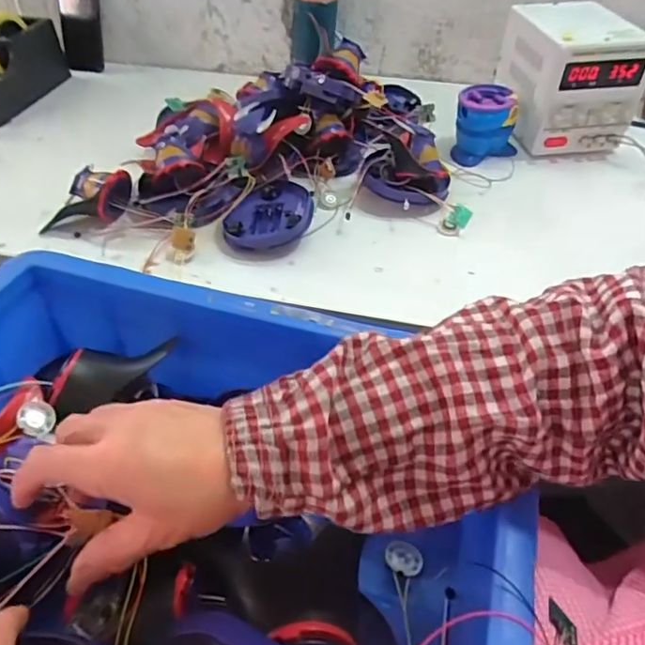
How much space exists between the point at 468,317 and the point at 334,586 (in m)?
0.189

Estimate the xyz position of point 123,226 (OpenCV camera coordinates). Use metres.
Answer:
(-0.236, -0.114, 0.656)

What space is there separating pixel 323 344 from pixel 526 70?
1.912ft

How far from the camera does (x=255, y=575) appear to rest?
1.151 feet

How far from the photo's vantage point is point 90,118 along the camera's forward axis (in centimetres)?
81.6

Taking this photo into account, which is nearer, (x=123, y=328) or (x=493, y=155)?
(x=123, y=328)

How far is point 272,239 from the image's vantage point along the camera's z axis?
0.610 metres

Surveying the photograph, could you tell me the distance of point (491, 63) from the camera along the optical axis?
0.932 meters

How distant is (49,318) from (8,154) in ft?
1.341

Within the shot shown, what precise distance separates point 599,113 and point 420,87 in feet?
1.044

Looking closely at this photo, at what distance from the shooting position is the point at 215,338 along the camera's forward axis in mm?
446

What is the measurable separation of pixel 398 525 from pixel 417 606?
4.91 inches

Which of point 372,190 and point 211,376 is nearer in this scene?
point 211,376

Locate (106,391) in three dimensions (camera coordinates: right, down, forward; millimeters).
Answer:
(-169, 53, 437)

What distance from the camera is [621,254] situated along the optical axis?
712 mm

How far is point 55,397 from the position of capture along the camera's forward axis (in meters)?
0.425

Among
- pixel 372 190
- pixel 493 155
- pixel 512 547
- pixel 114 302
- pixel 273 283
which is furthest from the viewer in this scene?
pixel 493 155

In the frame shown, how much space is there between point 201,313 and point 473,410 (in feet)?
0.753

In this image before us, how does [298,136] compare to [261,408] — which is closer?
[261,408]

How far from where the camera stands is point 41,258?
1.506ft

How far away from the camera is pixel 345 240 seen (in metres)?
0.646

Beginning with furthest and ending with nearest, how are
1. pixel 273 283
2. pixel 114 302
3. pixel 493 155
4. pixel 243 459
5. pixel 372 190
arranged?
pixel 493 155 → pixel 372 190 → pixel 273 283 → pixel 114 302 → pixel 243 459

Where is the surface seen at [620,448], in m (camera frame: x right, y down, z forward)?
(0.162, 0.068, 0.317)
